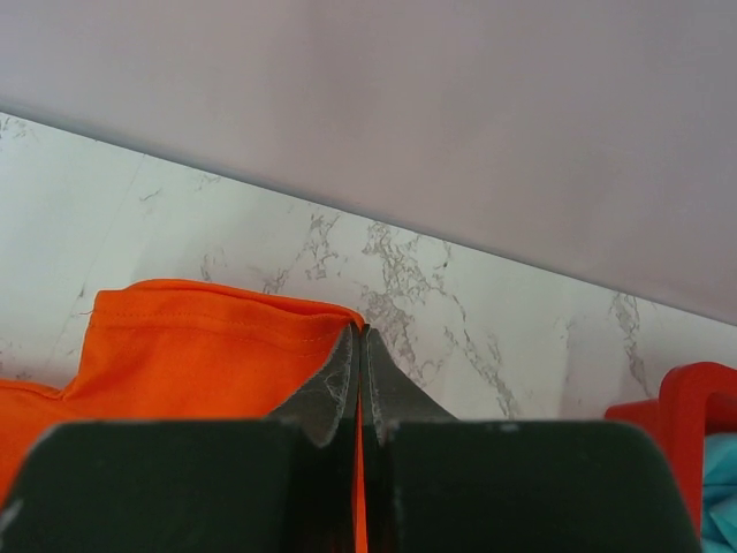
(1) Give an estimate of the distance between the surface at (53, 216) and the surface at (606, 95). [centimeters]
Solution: 28.2 centimeters.
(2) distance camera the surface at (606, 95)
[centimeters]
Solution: 16.1 centimeters.
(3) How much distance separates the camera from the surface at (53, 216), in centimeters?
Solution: 25.3 centimeters.
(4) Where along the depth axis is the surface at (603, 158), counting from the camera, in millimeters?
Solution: 190 millimeters.
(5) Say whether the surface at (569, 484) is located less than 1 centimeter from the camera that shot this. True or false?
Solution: False.
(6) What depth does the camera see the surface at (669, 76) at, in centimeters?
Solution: 14.8 centimeters.
